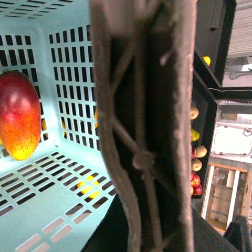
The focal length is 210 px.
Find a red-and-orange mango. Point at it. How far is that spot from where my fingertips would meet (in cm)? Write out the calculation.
Where the fingertips would meet: pixel (140, 167), depth ≈ 10.2 cm
Red-and-orange mango: pixel (14, 115), depth ≈ 25.2 cm
Forward = object depth − fingertip depth = 25.2 − 10.2 = 15.0 cm
Right of the fingertips ≈ -13.6 cm
Down from the fingertips ≈ -3.4 cm
Distance = √(forward² + right² + down²) = √(15.0² + (-13.6)² + (-3.4)²) = 20.5 cm
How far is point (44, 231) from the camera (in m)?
0.22
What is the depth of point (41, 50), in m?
0.30
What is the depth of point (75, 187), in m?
0.44
